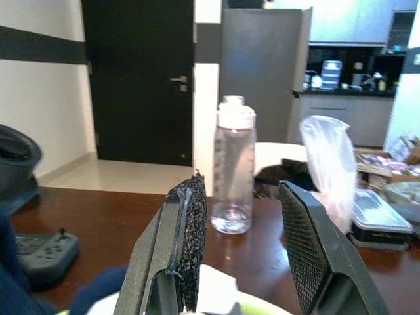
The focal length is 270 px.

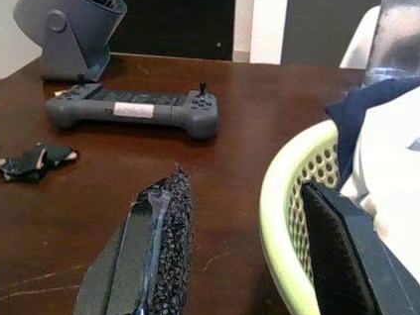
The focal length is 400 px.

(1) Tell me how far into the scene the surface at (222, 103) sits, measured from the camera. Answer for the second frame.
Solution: Roughly 23.3 inches.
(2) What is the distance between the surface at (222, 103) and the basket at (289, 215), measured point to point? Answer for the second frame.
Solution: Approximately 14.7 inches.
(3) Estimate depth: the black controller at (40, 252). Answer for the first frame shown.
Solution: Estimated at 15.2 inches.
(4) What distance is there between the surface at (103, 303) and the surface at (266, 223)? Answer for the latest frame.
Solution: My estimate is 5.9 inches.
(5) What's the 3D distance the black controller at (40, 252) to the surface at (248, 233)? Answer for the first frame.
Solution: approx 13.5 inches
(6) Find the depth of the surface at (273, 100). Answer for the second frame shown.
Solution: 23.7 inches or so.
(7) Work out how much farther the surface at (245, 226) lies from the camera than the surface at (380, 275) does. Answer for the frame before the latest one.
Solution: By about 4.0 inches.
